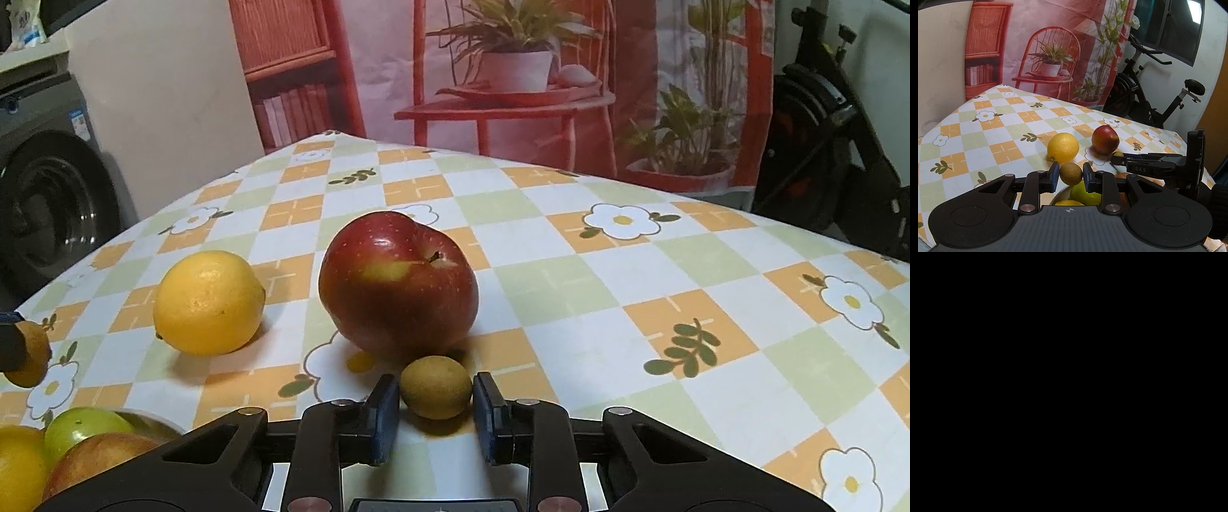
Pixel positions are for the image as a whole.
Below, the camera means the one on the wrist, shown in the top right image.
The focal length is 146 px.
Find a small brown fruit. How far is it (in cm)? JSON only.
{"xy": [1071, 175], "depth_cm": 13.7}
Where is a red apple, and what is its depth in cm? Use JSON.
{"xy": [1105, 140], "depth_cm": 29.0}
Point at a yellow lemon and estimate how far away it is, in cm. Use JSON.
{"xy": [1063, 147], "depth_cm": 24.6}
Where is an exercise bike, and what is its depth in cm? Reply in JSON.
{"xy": [1139, 91], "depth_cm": 122.1}
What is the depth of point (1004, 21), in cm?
50.6
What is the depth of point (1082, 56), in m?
0.94
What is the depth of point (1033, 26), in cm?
61.6
